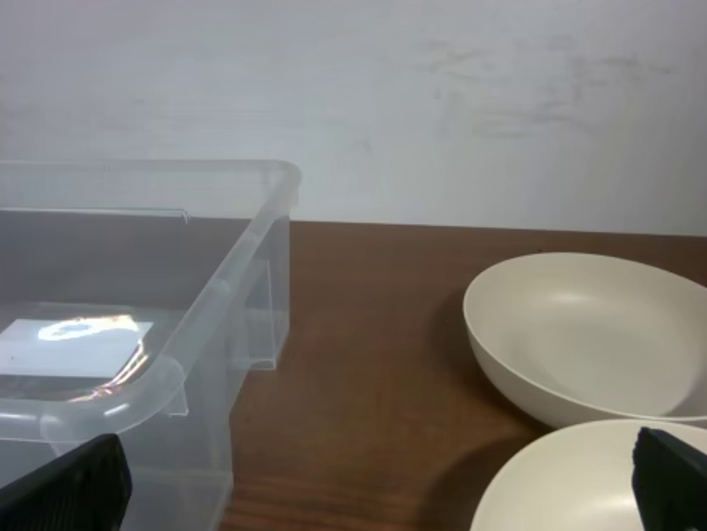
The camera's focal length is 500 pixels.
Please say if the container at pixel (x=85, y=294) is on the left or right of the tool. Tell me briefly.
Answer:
Left.
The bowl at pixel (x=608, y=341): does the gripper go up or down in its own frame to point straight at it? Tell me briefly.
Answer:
Move down.
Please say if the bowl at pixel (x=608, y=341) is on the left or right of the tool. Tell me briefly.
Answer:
Right.
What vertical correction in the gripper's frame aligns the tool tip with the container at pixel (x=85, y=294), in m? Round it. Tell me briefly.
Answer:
It's 0.13 m down.
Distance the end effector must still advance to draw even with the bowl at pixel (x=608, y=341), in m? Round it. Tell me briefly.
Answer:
About 0.28 m.
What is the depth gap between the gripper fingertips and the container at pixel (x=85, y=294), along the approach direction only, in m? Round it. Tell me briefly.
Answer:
0.33 m from the fingertips.
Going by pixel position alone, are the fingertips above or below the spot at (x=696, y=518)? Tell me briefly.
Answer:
The fingertips appear above the spot at (x=696, y=518) in the shot.
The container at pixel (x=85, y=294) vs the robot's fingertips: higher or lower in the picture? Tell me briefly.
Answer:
In the picture, the container at pixel (x=85, y=294) appears higher than the robot's fingertips.
